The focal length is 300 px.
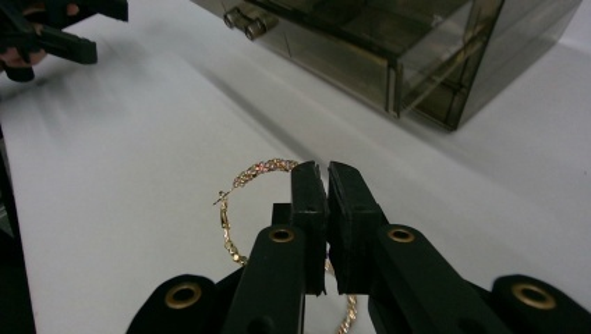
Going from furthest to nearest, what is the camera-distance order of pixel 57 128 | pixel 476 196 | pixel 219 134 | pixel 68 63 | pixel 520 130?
pixel 68 63 > pixel 57 128 > pixel 219 134 > pixel 520 130 > pixel 476 196

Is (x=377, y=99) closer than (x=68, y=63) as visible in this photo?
Yes

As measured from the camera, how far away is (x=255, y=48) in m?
0.324

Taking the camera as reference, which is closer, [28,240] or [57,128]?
[28,240]

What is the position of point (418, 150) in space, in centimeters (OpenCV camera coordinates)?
(8.6, -1.1, 20.9)

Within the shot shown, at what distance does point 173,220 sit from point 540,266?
0.716 feet

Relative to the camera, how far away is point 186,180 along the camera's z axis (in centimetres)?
23.1

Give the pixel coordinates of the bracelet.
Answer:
(240,178)

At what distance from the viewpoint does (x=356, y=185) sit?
0.086 metres

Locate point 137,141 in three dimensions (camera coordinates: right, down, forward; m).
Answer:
(-0.140, -0.023, 0.268)

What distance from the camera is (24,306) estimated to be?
191 millimetres

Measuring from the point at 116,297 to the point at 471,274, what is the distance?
206mm

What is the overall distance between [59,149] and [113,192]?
0.096m

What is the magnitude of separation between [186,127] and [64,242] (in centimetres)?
12.4

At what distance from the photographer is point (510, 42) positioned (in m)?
0.177

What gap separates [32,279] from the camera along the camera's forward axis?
203 mm

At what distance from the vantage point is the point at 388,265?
6.3 centimetres

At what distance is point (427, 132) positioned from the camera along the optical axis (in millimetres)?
217
